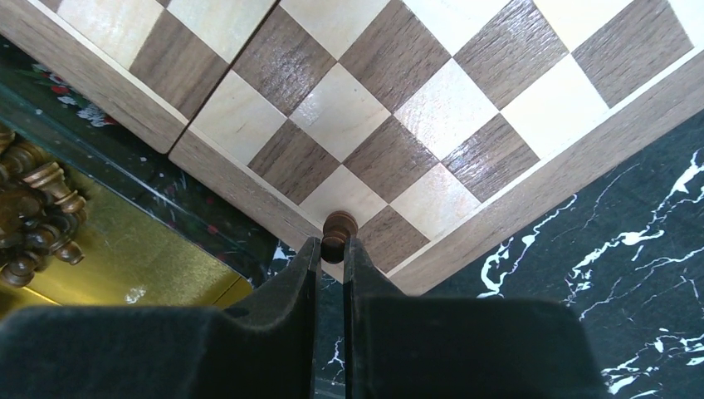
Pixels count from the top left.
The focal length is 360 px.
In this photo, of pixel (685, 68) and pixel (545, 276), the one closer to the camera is pixel (685, 68).
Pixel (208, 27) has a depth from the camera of 0.13 metres.
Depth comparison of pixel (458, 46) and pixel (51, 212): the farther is pixel (51, 212).
